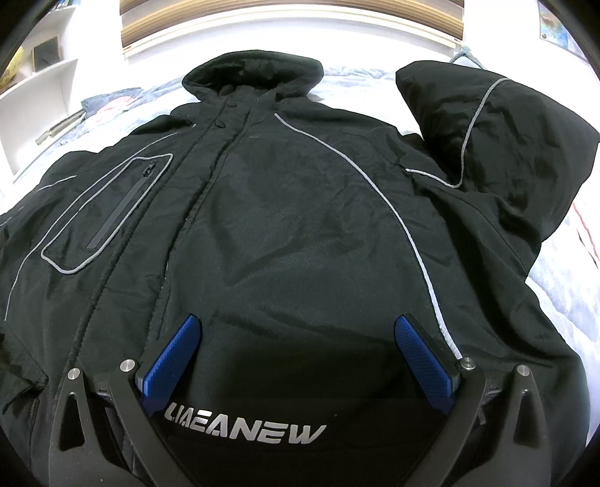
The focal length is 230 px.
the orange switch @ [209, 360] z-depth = No orange switch visible
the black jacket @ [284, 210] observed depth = 14.8 cm
